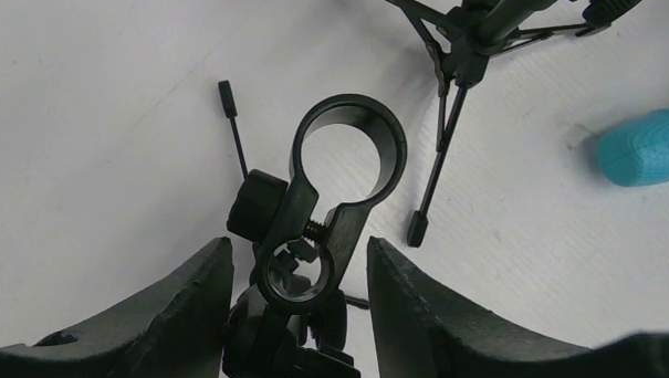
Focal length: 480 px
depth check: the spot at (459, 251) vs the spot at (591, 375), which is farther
the spot at (459, 251)

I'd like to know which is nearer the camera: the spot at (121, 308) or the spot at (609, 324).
the spot at (121, 308)

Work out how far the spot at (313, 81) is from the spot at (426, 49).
8 cm

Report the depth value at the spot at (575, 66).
33 cm

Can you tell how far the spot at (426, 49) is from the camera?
32 cm

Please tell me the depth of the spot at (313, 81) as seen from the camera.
31 cm

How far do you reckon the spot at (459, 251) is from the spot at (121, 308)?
26 cm

